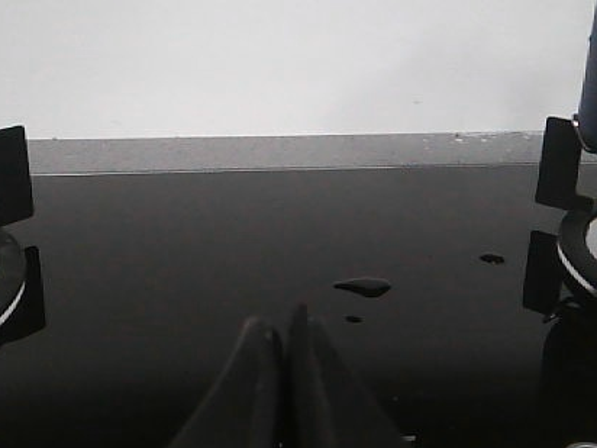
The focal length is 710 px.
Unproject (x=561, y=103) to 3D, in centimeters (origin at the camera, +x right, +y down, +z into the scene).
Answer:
(21.6, -9.9, 58.9)

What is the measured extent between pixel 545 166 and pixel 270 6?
24.0 centimetres

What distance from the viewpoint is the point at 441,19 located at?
54.8 cm

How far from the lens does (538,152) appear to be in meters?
0.542

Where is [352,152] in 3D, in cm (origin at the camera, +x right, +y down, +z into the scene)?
(4.1, -5.3, 53.5)

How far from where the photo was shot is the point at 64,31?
1.685 ft

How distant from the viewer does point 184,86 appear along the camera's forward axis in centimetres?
54.3

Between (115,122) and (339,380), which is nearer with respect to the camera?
(339,380)

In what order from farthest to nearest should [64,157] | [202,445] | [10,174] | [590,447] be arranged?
1. [64,157]
2. [10,174]
3. [590,447]
4. [202,445]

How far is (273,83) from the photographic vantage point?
1.811 feet

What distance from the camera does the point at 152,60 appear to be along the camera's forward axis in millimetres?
532

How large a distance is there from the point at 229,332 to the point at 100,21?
305mm

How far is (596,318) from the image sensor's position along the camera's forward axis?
12.76 inches

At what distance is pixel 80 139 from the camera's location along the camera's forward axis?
550 mm

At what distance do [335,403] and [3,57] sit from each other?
50.9 cm

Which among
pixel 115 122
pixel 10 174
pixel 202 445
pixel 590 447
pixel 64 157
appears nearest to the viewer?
pixel 202 445

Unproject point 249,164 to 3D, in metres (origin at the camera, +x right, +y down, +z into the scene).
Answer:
(-0.035, -0.042, 0.506)

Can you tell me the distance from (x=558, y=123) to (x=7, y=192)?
294 millimetres

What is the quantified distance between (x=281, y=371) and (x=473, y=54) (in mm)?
509

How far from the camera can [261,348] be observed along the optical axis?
3.84 inches

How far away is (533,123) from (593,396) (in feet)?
1.184

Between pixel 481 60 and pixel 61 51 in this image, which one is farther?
pixel 481 60

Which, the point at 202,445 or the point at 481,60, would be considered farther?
the point at 481,60
